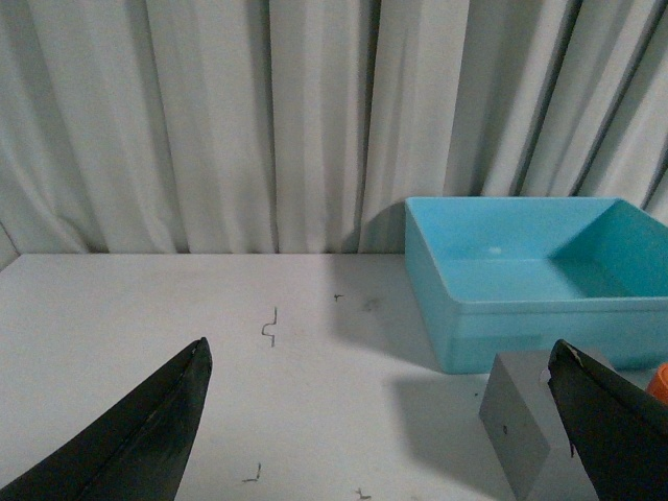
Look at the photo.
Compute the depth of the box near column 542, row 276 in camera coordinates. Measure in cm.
about 59 cm
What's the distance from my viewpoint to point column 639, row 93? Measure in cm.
about 51 cm
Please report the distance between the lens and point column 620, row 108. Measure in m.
about 0.53 m
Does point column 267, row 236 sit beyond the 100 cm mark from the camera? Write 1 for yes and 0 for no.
0
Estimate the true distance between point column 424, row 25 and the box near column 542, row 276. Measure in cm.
about 37 cm
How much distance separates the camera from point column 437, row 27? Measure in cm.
about 46 cm
